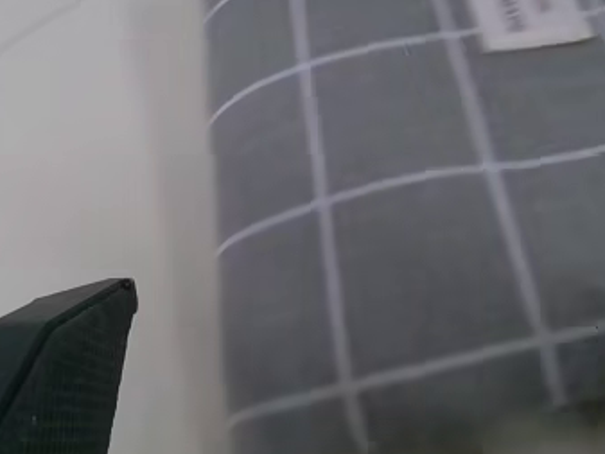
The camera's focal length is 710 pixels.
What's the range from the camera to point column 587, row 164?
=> 13.0 centimetres
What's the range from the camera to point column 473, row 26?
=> 15.9 centimetres
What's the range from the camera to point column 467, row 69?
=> 15.2 centimetres
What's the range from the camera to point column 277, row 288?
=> 13.1 centimetres
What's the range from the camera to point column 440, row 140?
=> 14.1 centimetres
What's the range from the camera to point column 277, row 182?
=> 14.6 centimetres
